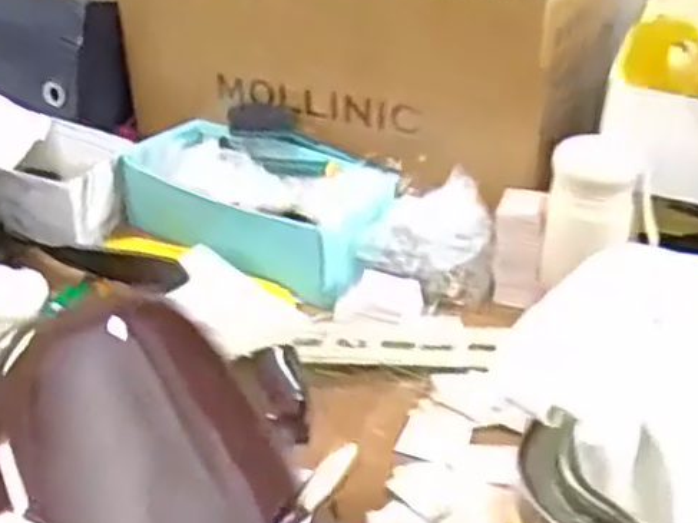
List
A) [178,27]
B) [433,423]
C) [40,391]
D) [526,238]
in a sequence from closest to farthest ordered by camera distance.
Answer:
[40,391] < [433,423] < [526,238] < [178,27]

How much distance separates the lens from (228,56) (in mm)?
1100

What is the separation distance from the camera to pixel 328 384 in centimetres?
79.4

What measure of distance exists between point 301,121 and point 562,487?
1.813ft

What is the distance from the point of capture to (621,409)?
1.519 ft

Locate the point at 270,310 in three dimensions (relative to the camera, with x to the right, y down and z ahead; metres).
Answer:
(-0.074, 0.046, 0.858)

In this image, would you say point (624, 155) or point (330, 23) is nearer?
point (624, 155)

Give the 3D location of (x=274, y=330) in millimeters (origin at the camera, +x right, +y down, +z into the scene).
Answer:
(-67, 61, 816)

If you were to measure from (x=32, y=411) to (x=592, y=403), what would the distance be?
0.36 m

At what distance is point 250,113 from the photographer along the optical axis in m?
1.02

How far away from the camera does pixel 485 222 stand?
89.3cm

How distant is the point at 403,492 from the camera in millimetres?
691

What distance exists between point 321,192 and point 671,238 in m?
0.35

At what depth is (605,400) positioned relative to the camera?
0.47 meters

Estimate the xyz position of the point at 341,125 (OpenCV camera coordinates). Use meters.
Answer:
(-0.009, -0.145, 0.986)

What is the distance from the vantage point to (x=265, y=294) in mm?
895

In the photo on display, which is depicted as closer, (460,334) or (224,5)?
(460,334)

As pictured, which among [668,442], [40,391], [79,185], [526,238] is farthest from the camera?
[79,185]

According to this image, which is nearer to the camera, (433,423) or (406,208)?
(433,423)

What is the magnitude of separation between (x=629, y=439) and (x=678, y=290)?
93mm

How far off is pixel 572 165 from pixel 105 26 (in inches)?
22.24

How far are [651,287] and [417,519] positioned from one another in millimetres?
260

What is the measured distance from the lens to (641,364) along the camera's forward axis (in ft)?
1.56
